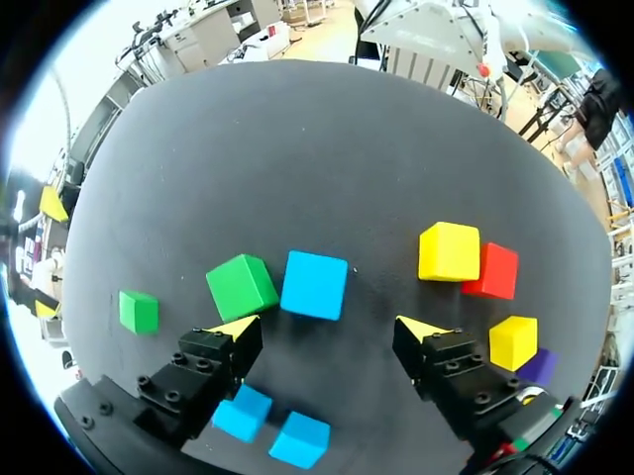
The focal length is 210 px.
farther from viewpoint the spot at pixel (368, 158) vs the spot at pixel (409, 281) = The spot at pixel (368, 158)
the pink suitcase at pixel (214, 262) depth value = Not found
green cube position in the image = (243, 285)
